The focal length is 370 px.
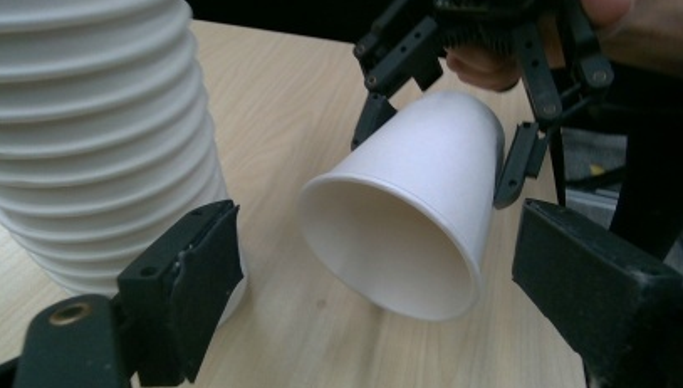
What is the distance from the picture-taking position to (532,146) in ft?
0.519

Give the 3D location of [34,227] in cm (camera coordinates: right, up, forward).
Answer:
(-11.0, -1.2, 12.9)

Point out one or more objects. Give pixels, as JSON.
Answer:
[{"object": "cup", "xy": [413, 214]}]

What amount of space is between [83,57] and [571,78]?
0.185 meters

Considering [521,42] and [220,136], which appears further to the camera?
[220,136]

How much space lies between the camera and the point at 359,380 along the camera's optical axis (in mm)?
192

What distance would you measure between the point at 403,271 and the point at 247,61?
38.8 centimetres

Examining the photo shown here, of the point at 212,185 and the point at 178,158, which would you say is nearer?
the point at 178,158

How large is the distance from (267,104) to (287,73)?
0.079 metres

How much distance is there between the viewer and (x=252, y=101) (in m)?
0.392

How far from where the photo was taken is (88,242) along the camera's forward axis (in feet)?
0.437

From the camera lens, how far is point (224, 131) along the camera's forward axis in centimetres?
34.9

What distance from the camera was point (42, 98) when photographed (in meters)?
0.100

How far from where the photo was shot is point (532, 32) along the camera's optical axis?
164 millimetres

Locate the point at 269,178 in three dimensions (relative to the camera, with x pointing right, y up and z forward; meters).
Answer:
(-0.060, 0.013, 0.305)

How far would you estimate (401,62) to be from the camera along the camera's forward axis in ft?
0.632

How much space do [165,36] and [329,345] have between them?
6.70 inches

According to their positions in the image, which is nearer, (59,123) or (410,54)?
(59,123)
